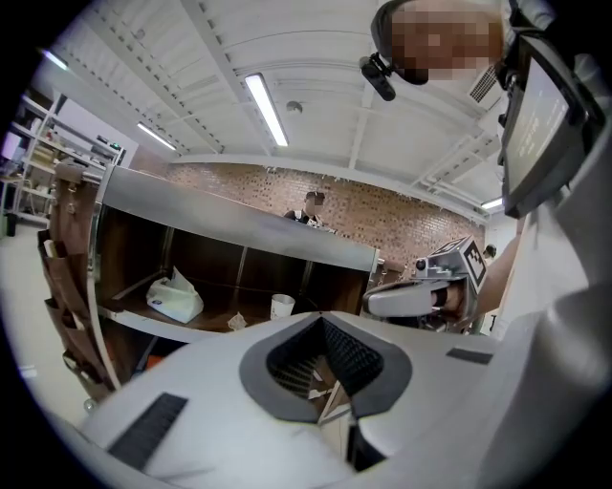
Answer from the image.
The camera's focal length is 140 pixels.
The z-distance from the camera to the point at <387, 129> is 1.5 meters.
The cup located at <281, 306> has a depth from the camera of 0.4 meters.
The distance separating the cup located at <281, 306> and the point at <276, 183> is roughly 2.5 meters.
The point at <384, 246> lies at roughly 2.2 meters from the camera.
The distance from the camera to the point at <440, 201> is 2.1 meters.
